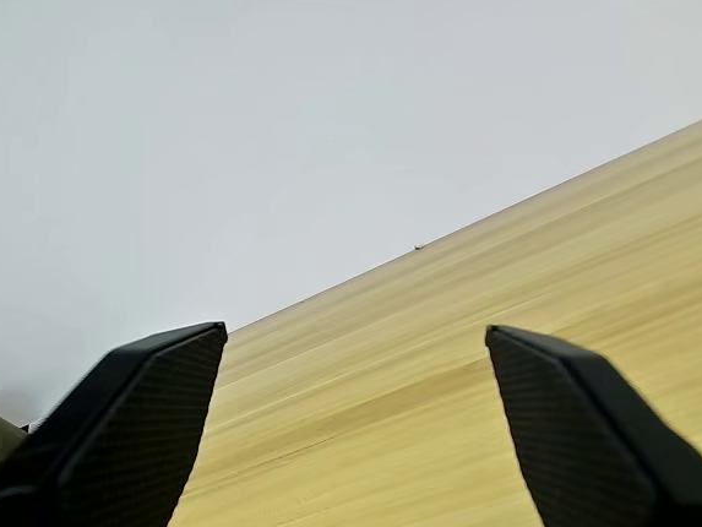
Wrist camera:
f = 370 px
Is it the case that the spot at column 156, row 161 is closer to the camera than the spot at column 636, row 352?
No.
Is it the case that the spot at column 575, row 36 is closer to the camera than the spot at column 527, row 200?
Yes.
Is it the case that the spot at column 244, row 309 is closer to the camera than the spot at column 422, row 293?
No.
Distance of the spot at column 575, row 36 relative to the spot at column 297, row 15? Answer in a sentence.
The distance is about 43.6 cm.
